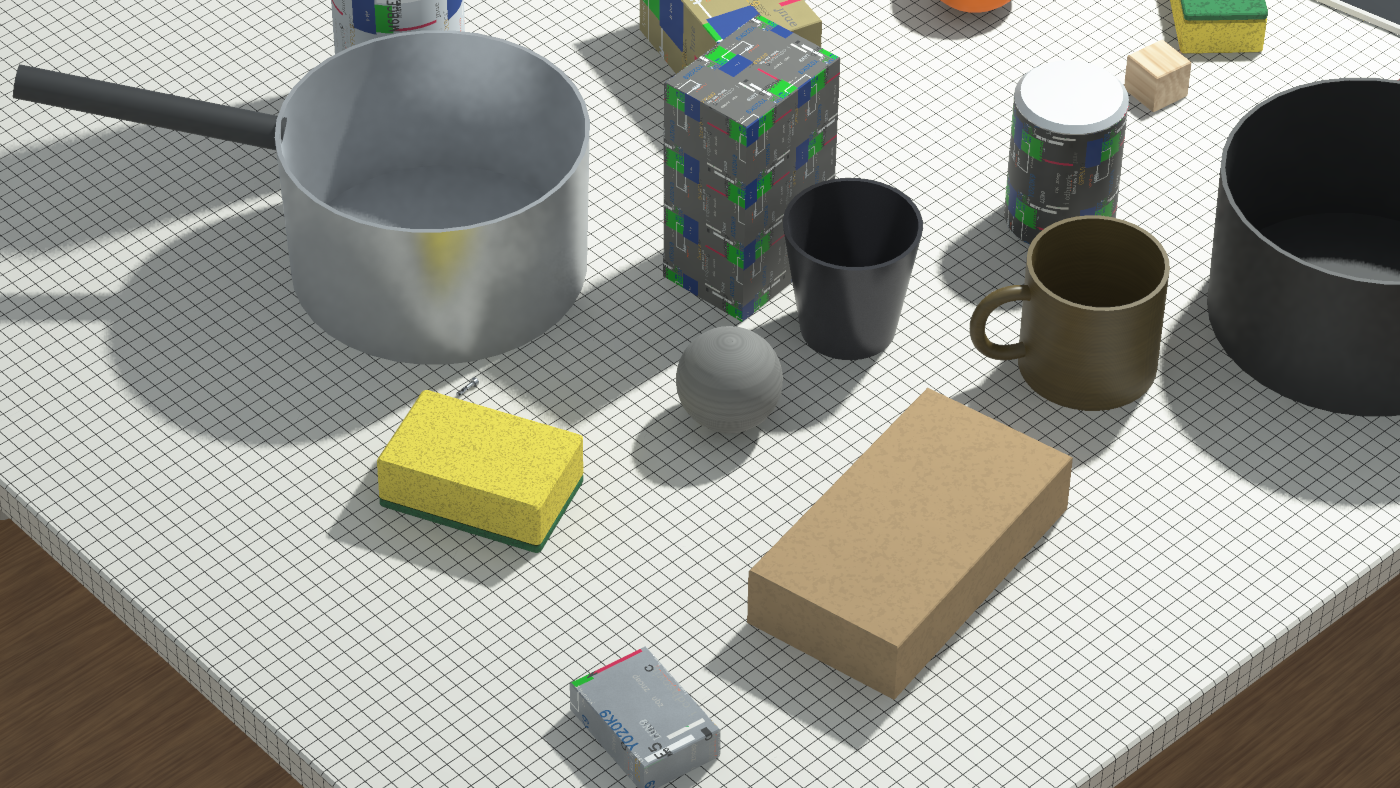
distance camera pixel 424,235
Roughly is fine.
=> 8 feet
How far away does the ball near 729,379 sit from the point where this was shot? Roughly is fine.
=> 8 feet
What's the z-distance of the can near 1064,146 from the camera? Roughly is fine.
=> 8 feet
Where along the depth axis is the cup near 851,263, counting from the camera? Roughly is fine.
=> 8 feet
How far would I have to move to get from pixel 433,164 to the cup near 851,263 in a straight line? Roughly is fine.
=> 1 foot
